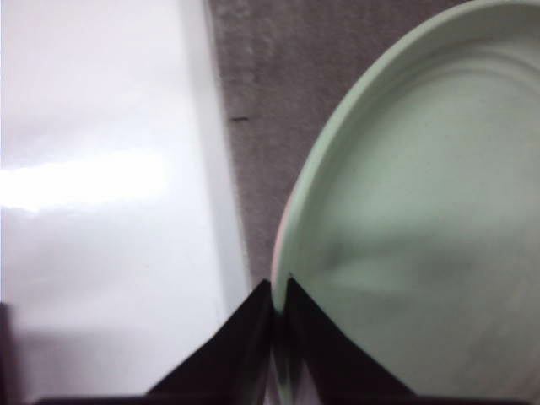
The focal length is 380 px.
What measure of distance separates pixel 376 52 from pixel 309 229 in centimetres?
11.7

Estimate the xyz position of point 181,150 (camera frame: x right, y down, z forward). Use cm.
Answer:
(-4.9, -2.6, 19.5)

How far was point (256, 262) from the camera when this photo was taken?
19.4 centimetres

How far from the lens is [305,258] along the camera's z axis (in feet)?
0.456

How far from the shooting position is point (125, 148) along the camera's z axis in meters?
0.193

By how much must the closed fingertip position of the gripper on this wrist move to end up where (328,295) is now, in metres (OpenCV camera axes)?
(0.019, 0.008, 0.027)

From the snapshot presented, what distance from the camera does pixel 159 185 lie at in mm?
194

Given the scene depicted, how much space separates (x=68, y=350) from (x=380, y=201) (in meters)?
0.166

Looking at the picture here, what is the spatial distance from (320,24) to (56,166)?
0.153 m

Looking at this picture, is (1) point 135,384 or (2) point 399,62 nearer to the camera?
(2) point 399,62

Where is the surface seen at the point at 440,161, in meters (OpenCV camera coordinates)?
(0.069, -0.017, 0.161)

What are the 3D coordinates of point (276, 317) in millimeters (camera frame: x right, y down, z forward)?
(0, 33, 107)

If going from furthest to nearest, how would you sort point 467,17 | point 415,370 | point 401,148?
point 415,370 → point 401,148 → point 467,17

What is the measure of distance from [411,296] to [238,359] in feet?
0.394

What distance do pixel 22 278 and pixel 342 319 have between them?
157mm

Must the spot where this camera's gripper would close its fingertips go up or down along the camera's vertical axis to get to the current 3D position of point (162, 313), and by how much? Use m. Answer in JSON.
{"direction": "down", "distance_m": 0.027}

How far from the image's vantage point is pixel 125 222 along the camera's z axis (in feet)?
0.631

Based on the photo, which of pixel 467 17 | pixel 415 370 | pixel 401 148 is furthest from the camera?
pixel 415 370

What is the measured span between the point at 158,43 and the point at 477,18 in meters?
0.146

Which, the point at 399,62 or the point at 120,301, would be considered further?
the point at 120,301

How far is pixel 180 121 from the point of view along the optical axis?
0.195 metres

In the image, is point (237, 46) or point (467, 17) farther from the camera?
point (237, 46)

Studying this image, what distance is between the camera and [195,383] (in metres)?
0.069

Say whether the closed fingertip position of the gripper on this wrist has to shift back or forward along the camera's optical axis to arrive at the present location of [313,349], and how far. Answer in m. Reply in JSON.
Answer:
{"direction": "back", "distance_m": 0.044}

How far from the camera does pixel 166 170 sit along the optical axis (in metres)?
0.194

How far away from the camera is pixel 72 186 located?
19.2 cm

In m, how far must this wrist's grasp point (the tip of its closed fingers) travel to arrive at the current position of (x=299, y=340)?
0.038
